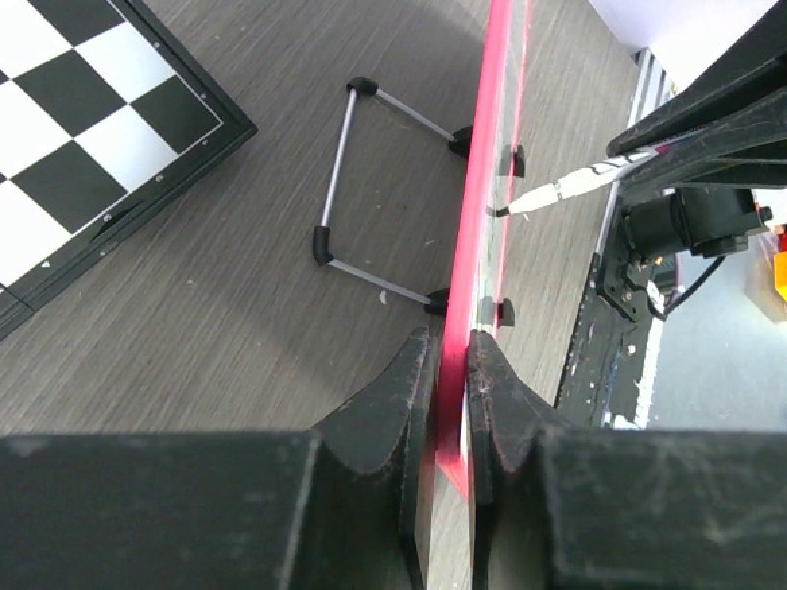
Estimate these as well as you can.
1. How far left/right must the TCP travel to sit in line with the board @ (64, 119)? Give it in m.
0.194 to the left
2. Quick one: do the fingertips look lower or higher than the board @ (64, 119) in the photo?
lower
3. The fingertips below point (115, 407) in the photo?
no
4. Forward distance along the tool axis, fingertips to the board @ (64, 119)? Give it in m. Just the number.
0.161
